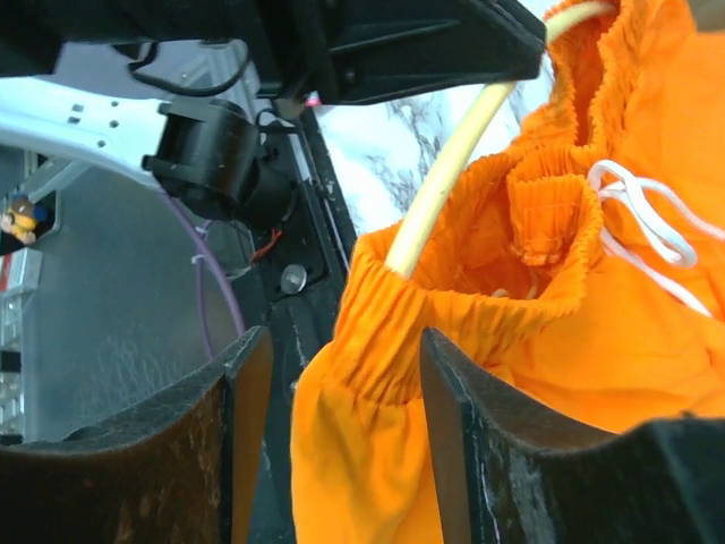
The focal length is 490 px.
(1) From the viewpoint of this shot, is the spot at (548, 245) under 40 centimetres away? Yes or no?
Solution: Yes
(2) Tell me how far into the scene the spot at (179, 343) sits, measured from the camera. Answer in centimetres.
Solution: 53.4 centimetres
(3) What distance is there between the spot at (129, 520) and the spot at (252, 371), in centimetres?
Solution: 5.9 centimetres
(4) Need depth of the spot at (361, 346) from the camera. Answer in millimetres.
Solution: 158 millimetres
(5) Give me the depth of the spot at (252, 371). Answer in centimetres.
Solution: 11.7 centimetres
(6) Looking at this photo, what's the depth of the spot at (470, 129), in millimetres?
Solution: 183 millimetres
